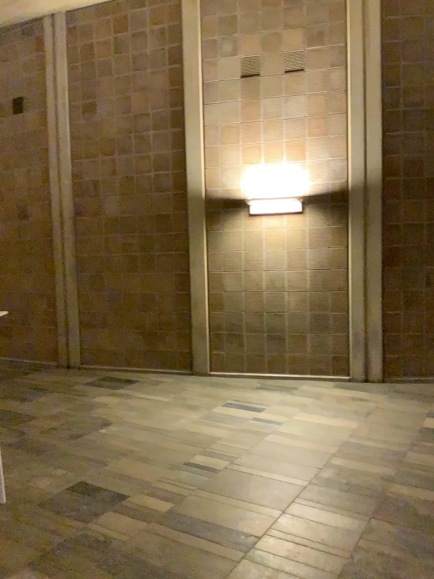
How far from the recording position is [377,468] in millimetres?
3283

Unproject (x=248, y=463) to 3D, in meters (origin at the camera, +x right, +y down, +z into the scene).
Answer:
(0.23, 1.28, 3.41)

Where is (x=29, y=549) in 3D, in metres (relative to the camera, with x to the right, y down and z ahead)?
(-0.95, 1.36, 2.45)

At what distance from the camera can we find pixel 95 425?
4.22 metres

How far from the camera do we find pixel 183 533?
2.56 meters

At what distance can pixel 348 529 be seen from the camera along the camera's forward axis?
2557mm

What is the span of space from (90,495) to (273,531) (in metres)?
1.18

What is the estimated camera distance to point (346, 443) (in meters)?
3.72

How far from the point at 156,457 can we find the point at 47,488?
79cm

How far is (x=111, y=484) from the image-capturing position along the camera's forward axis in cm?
314

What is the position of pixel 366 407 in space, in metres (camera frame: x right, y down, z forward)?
(1.41, 1.16, 4.51)

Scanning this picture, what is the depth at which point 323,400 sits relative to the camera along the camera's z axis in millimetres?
4758

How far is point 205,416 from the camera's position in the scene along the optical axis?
4.45 m

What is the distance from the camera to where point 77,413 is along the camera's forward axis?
452 centimetres
